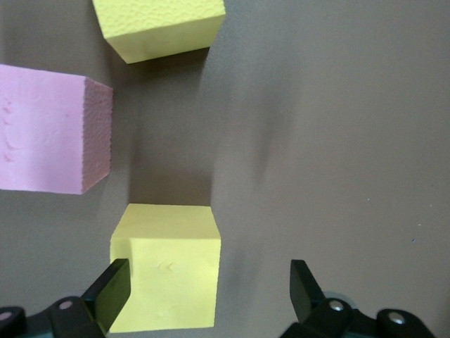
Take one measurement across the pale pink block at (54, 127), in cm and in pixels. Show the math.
Real size ≈ 5.9 cm
Opposite edges: (52, 192), (56, 72)
Size in pixels = √((56 - 52)² + (192 - 72)²) = 120 px
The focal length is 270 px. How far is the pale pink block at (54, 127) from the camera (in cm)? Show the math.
Distance from the camera = focal length · real size / size in pixels = 270 · 5.9 / 120 = 13.3 cm
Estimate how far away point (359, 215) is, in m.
0.243
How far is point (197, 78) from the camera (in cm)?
19.7
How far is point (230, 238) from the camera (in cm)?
22.5
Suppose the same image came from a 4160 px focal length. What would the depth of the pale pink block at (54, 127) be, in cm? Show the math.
Distance from the camera = focal length · real size / size in pixels = 4160 · 5.9 / 120 = 204.5 cm
